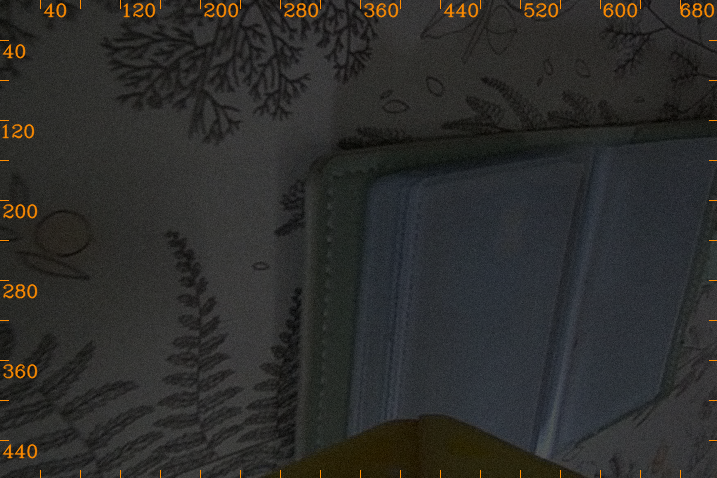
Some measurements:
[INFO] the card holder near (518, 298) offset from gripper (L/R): 24 millimetres right
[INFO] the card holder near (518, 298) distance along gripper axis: 58 millimetres
